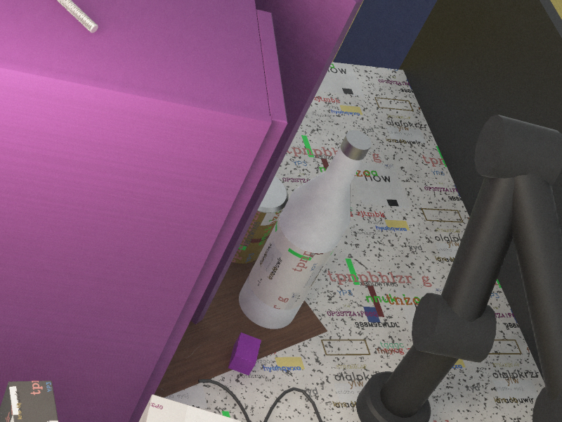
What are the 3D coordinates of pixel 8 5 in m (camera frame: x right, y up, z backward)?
(-0.212, 0.159, -0.906)

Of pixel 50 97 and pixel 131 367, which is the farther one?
pixel 131 367

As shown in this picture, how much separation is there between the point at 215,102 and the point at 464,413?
2.366 ft

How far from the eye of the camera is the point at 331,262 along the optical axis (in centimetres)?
158.2

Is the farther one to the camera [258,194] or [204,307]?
[204,307]

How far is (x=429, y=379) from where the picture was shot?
4.401 ft

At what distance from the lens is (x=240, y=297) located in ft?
4.83

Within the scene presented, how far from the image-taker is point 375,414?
1.39 metres

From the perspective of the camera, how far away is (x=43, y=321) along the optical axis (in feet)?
3.54

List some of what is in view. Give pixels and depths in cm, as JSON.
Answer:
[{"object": "block", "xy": [244, 354], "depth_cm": 138.7}]

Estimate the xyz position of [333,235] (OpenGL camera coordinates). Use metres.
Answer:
(0.060, -0.028, -1.346)

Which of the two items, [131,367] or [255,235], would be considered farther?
[255,235]

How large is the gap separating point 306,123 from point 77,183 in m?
0.84

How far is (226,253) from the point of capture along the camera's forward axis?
1.33m

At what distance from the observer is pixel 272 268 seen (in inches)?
55.05

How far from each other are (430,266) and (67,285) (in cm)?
72.3

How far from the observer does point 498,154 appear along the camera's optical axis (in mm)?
1219

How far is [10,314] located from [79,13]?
305 mm
